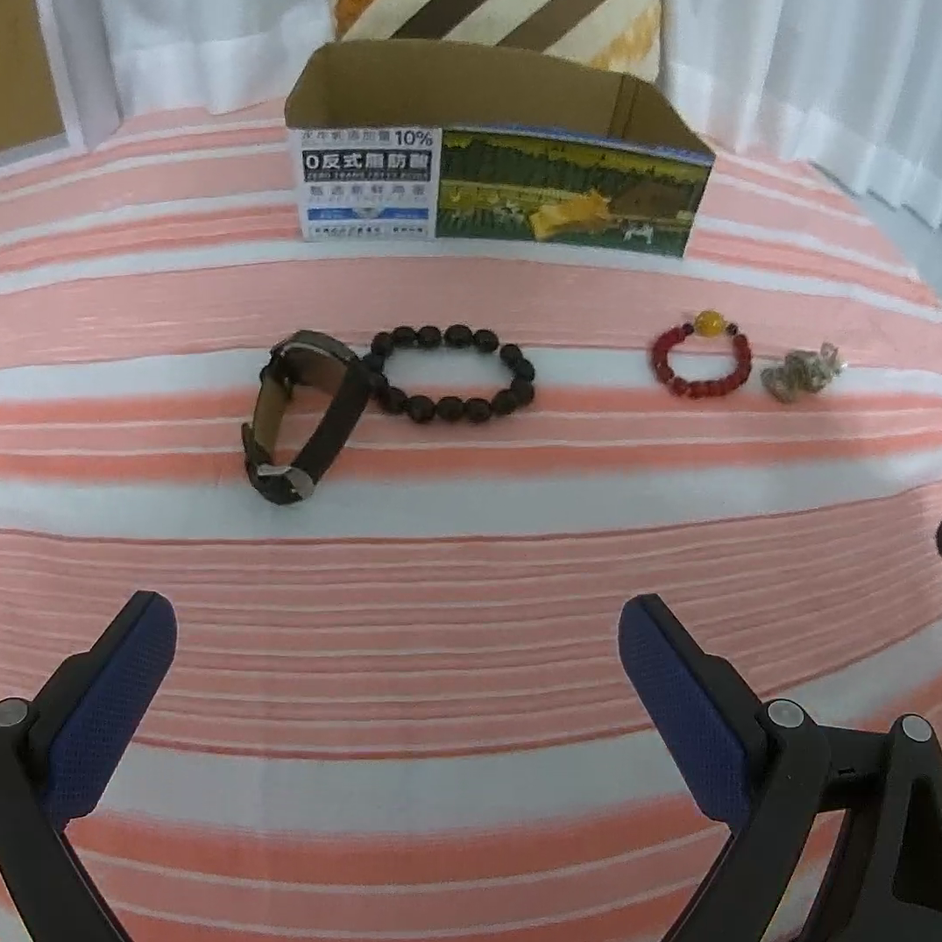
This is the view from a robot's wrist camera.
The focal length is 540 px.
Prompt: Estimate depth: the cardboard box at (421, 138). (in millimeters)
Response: 270 mm

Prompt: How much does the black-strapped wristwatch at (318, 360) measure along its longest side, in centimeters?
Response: 6.8 cm

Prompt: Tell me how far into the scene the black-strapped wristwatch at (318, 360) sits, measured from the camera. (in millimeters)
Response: 222 mm

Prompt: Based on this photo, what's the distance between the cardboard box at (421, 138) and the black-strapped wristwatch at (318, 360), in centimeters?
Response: 15.2 cm

